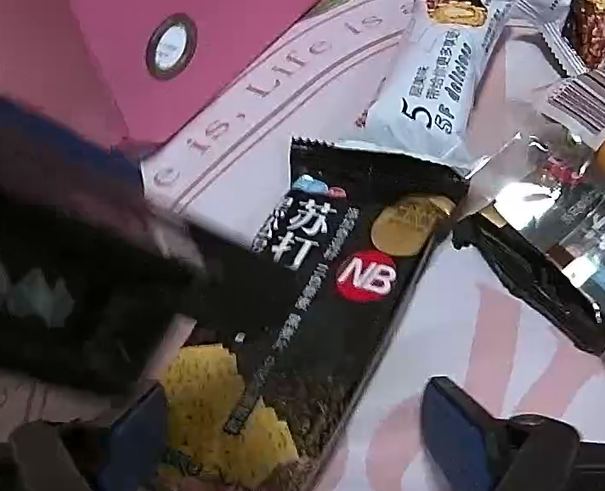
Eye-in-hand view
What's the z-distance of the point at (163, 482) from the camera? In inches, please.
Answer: 5.9 inches
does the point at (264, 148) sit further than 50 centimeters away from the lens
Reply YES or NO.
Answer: NO
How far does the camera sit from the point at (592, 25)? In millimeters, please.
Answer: 223 millimeters
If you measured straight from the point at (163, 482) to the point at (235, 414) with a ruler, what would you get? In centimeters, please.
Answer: 2.6 centimeters
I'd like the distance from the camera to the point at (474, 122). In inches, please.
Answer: 8.8 inches
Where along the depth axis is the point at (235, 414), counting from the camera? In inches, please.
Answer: 6.1 inches
